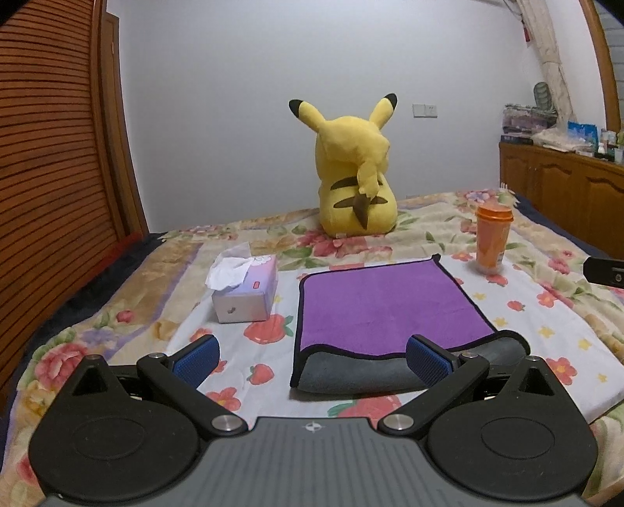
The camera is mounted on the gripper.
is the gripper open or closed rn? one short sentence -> The gripper is open.
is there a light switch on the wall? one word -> Yes
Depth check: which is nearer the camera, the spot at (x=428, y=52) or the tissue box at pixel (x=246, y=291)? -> The tissue box at pixel (x=246, y=291)
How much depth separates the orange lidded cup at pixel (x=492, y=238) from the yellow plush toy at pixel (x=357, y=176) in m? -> 0.262 m
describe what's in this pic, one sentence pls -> A black gripper faces a bed with a floral cover, where a purple and grey cloth, a tissue box, an orange cup and a yellow plush toy are laid out in a bedroom.
